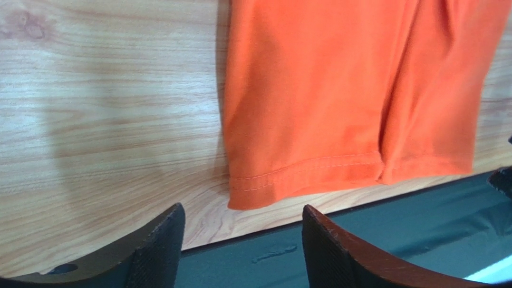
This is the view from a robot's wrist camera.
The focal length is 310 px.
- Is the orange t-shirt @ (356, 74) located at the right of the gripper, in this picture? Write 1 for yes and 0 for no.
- 1
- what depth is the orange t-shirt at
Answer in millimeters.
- It's roughly 185 mm from the lens.
